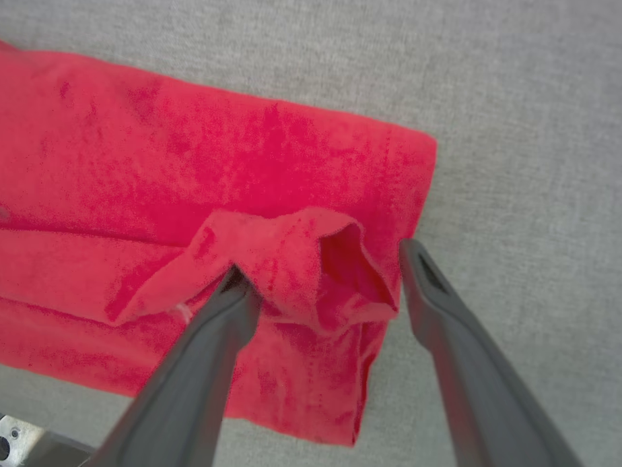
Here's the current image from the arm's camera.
Give me the depth of point (95, 354). (Unit: m) -> 0.135 m.
camera to point (509, 34) distance pls
(Unit: m) -> 0.124 m.
Let me know the depth of point (572, 310). (Unit: m) -> 0.123 m.
